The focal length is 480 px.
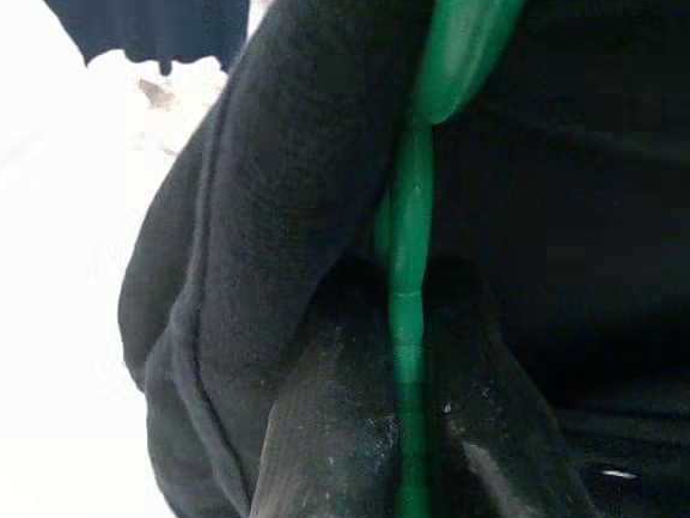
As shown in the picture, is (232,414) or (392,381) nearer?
(392,381)

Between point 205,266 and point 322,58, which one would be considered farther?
point 205,266

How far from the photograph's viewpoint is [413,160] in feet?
0.226

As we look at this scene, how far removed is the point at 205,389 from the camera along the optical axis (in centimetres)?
9.7

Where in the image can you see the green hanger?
[408, 278]

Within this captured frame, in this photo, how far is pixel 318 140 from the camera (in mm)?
63

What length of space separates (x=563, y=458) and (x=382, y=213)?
4.1 cm

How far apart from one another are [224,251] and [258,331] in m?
0.015

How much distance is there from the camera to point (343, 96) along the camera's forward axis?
0.199ft

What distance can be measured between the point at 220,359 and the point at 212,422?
24 millimetres

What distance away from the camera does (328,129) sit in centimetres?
6.2

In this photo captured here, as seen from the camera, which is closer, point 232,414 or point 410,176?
point 410,176

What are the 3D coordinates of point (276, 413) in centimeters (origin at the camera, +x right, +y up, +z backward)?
(-0.9, -2.0, -6.1)

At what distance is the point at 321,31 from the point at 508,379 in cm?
4.9

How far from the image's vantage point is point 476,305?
7.2 centimetres

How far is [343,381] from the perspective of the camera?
0.060 m

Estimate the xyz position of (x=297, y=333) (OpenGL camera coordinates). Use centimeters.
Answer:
(-0.7, -1.1, -7.3)

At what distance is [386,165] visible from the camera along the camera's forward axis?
69 millimetres
